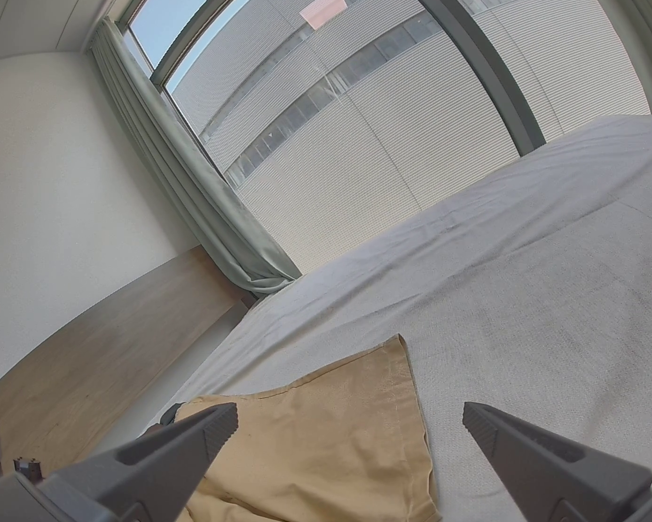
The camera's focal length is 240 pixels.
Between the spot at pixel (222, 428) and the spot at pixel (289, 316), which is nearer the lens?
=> spot at pixel (222, 428)
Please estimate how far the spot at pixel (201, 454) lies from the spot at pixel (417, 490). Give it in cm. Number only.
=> 14.8
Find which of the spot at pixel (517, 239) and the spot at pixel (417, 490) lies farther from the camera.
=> spot at pixel (517, 239)
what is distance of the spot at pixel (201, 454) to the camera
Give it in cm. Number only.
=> 6.1
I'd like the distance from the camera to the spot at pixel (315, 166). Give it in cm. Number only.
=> 118.4
